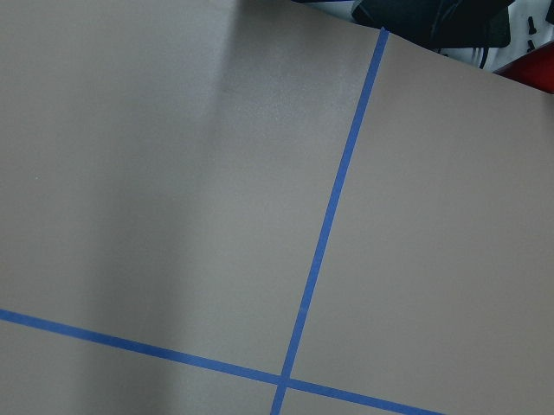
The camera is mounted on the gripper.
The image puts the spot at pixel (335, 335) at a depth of 44.0 centimeters.
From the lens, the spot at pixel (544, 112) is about 47.7 centimeters away.
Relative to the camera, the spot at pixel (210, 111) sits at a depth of 42.5 centimeters.
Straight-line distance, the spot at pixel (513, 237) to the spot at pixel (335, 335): 24.2 centimeters.
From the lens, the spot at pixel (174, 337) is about 41.6 centimeters away.
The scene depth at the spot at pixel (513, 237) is 47.0 centimeters.
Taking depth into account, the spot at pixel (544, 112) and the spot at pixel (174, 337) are 49.9 centimeters apart.
